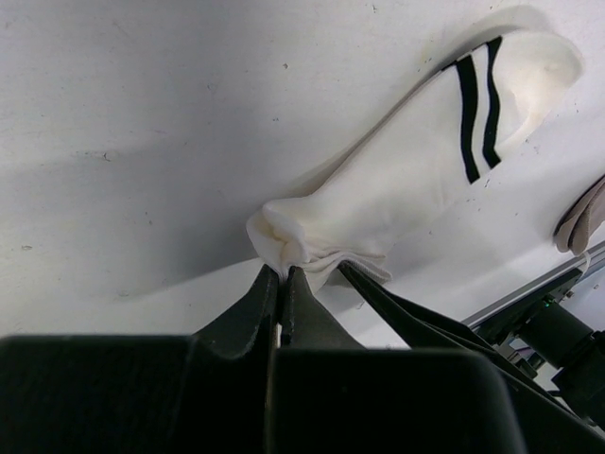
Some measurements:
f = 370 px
1. Moving the white sock at pixel (465, 122) only sideways to close the gap with the grey fabric sock at pixel (582, 219), does it go left or right?
right
2. Sliding the white sock at pixel (465, 122) straight sideways in the image until it meets the grey fabric sock at pixel (582, 219), which direction would it travel: left or right?
right
3. Treating the image as a 2D array with row 0 at the bottom, is the white sock at pixel (465, 122) in a higher-numbered row than the grey fabric sock at pixel (582, 219)?
yes
4. Of the white sock at pixel (465, 122) and the grey fabric sock at pixel (582, 219), is the white sock at pixel (465, 122) the one that isn't nearer the camera?
no
